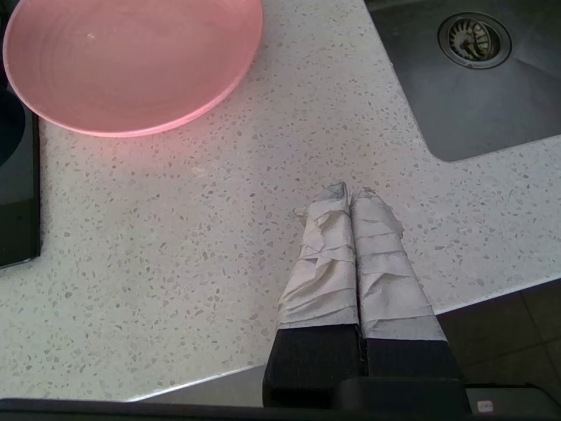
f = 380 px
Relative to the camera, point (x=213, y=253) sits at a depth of 27.0 cm.
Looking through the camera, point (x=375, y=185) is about 27.5 cm away.
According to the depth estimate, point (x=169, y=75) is 31.3 cm from the camera.
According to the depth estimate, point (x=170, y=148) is 30.1 cm from the camera.
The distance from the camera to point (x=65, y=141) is 31.2 cm.
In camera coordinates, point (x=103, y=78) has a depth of 31.6 cm.
